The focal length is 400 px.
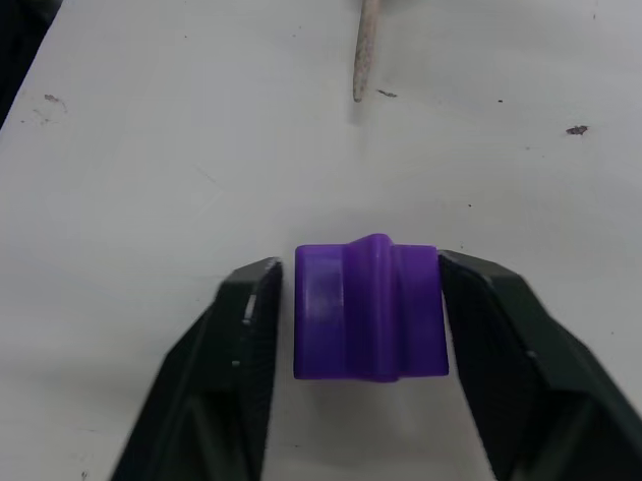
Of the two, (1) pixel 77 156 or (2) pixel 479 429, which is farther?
(1) pixel 77 156

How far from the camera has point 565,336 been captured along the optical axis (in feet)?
0.202

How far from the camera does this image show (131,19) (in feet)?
0.392

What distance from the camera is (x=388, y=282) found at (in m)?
0.080

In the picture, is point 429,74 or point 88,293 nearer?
point 88,293

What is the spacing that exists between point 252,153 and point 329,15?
53 millimetres

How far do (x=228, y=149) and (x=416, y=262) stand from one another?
0.060m

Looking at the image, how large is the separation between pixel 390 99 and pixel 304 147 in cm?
3.1

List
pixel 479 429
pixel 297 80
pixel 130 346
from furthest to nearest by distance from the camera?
pixel 297 80
pixel 130 346
pixel 479 429

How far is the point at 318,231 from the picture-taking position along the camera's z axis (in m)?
0.107

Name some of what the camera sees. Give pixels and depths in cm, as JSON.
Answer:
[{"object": "purple block", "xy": [370, 308], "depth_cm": 7.9}]

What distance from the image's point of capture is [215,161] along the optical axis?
0.360 feet

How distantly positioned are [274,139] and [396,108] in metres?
0.038

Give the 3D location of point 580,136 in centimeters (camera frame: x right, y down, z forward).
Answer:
(8.0, -3.2, 12.1)

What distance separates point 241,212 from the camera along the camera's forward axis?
0.107 metres

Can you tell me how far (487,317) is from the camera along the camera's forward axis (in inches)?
2.75

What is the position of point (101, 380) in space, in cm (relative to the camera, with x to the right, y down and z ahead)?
(-5.2, 3.3, 9.4)

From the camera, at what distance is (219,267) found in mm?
103
